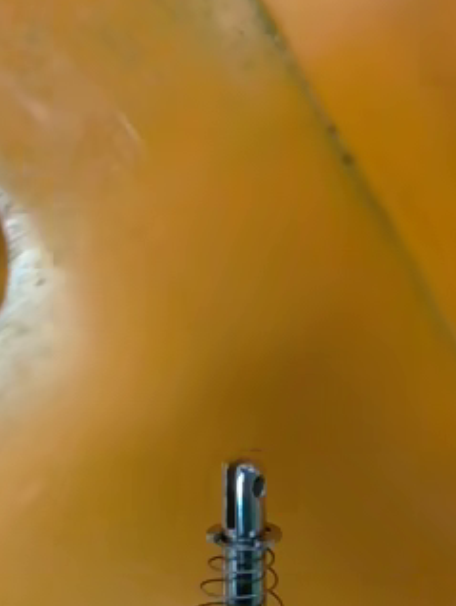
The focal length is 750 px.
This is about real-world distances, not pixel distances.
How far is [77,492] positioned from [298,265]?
0.211 ft

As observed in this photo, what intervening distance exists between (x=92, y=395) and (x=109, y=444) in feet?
0.04

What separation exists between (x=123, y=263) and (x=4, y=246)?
23 mm

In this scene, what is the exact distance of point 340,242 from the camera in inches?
6.04

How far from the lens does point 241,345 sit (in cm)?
15.3

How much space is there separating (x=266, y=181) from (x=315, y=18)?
0.109ft

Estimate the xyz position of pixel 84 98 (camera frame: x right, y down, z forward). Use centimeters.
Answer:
(-2.7, -3.9, 14.3)

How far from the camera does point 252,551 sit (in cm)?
10.0

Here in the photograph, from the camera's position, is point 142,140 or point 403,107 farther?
point 142,140

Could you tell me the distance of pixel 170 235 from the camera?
0.15 m

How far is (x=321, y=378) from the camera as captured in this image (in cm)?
15.7

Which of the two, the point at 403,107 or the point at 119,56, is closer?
the point at 403,107

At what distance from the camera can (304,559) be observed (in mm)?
162

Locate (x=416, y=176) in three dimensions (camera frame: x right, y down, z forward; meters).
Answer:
(0.033, -0.022, 0.132)

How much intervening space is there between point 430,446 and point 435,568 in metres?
0.03

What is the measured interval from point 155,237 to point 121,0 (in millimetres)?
45

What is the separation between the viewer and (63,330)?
148 millimetres

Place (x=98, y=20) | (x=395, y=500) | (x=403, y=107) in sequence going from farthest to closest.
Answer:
(x=395, y=500)
(x=98, y=20)
(x=403, y=107)

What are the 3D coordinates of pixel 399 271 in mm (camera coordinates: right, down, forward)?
(36, -7, 156)

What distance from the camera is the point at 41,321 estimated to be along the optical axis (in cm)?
14.7

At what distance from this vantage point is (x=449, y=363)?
0.16 meters

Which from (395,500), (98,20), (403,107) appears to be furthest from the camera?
(395,500)
